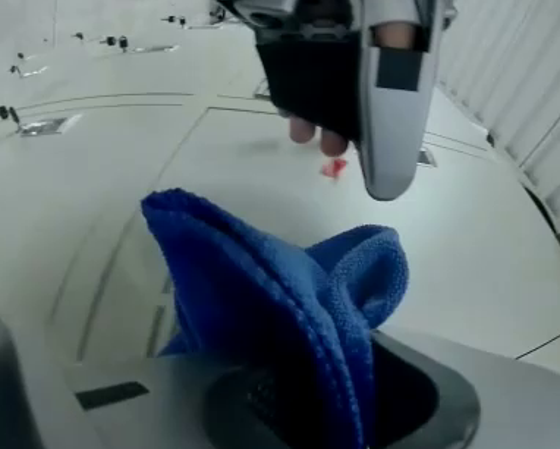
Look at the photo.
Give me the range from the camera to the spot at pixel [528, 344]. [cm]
around 8.9 cm
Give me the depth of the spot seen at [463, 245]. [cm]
around 14.4 cm
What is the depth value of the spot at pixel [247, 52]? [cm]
around 39.2 cm
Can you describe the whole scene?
A crumpled blue cloth sits at the lower centre, in front of a large pale surface with thin lines and small metal fittings. A grey and black gripper part reaches in from the top, with fingertips showing beside it, and a small red mark is visible on the pale surface. Ridged white panelling runs along the upper right.
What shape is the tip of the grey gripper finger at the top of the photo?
Rounded
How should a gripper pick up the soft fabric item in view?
Pinch a raised fold
